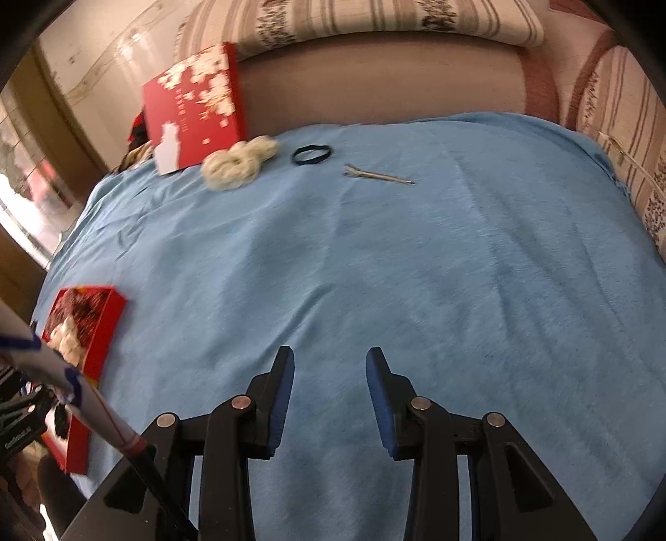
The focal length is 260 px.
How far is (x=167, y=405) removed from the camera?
178 millimetres

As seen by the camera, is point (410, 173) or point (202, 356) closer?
point (202, 356)

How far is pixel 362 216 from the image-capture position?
0.801ft

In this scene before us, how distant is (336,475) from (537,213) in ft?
0.977

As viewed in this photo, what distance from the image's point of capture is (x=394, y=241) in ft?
0.723

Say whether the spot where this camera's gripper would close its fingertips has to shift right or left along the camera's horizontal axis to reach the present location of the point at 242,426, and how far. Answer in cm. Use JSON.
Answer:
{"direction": "left", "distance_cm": 2.7}

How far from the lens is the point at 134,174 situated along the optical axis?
0.483m

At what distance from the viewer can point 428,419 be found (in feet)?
0.226

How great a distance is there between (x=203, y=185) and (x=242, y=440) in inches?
15.91

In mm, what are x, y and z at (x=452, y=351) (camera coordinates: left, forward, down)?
(-85, 159, 45)

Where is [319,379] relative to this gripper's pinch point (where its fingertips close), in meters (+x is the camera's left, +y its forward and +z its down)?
(0.007, 0.043, 0.029)

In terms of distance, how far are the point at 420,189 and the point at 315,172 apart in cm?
13.1

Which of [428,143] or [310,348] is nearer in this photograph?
[310,348]

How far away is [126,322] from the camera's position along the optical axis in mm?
242

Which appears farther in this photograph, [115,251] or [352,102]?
[352,102]

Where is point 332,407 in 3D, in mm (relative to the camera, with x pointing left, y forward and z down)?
(-3, 159, 81)

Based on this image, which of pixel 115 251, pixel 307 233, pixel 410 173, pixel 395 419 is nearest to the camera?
pixel 395 419

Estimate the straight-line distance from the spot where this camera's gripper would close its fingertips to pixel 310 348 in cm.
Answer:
6.0

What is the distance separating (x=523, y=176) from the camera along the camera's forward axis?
0.743 ft

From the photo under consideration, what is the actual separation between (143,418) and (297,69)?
0.570 m

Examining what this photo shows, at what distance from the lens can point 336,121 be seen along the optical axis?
412 mm

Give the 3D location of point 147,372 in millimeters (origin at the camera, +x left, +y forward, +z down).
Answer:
(183, 200, 85)

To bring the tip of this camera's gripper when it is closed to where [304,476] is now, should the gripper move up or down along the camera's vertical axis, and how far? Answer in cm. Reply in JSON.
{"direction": "down", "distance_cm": 8.8}

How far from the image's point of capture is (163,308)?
9.35 inches

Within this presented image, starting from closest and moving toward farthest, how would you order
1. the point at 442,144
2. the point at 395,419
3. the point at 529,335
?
the point at 395,419
the point at 529,335
the point at 442,144

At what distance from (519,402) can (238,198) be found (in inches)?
14.35

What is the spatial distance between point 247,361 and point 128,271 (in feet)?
0.863
